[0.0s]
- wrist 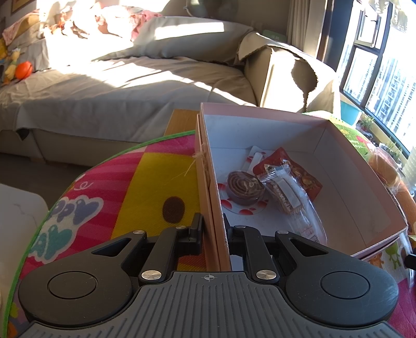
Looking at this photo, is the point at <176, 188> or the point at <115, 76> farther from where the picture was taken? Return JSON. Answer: {"estimate": "point at <115, 76>"}
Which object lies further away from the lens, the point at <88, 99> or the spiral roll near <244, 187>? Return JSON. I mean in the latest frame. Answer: {"estimate": "point at <88, 99>"}
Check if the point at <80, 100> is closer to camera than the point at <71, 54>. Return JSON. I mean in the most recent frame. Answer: {"estimate": true}
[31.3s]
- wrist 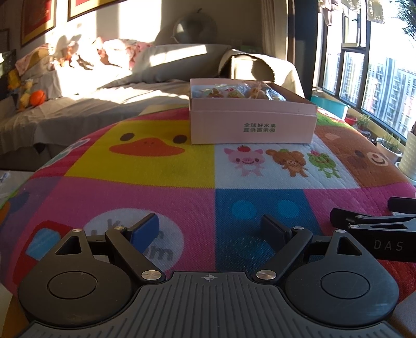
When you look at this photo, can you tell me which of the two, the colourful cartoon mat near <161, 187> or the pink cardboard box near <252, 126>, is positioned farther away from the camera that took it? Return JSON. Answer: {"estimate": "pink cardboard box"}
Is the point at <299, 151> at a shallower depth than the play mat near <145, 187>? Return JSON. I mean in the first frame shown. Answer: {"estimate": false}
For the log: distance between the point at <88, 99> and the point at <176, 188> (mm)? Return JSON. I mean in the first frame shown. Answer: {"estimate_mm": 628}
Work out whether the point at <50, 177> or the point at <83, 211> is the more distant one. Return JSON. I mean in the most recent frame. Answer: {"estimate": "point at <50, 177>"}
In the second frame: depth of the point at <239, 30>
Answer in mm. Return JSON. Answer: {"estimate_mm": 1161}
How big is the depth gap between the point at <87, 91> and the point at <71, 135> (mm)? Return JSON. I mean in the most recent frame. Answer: {"estimate_mm": 438}
